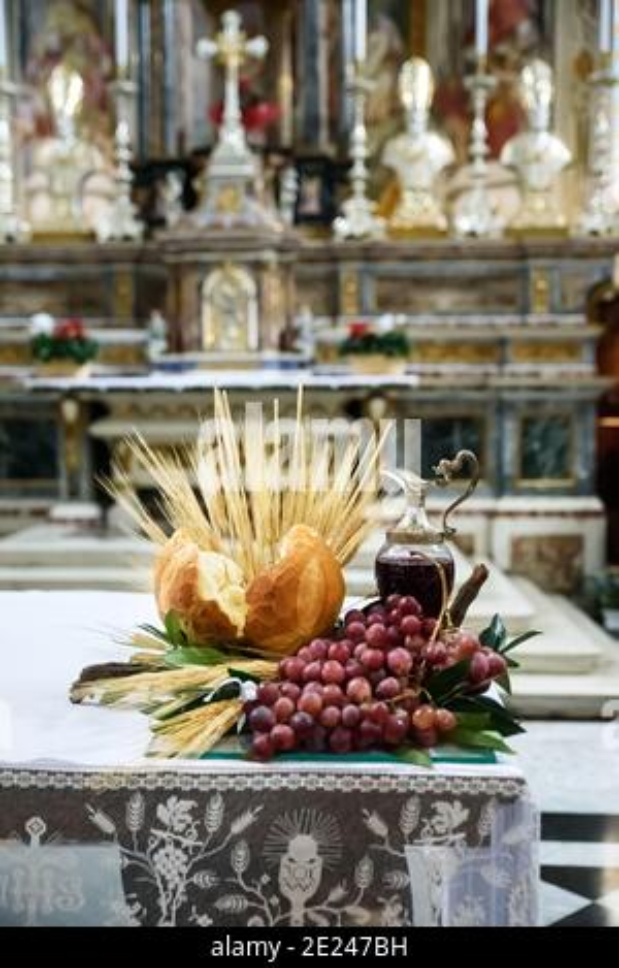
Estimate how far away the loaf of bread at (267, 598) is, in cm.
218.9
